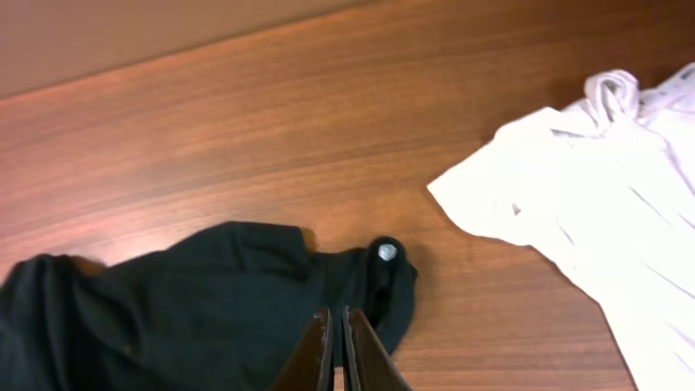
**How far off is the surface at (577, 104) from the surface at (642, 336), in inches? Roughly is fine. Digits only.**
9

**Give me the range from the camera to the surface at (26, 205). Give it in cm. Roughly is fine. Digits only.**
50

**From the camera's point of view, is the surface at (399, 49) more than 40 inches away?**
no

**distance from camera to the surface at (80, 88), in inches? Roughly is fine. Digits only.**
22

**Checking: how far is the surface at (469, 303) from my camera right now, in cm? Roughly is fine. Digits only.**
36

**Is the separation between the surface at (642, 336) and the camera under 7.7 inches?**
no

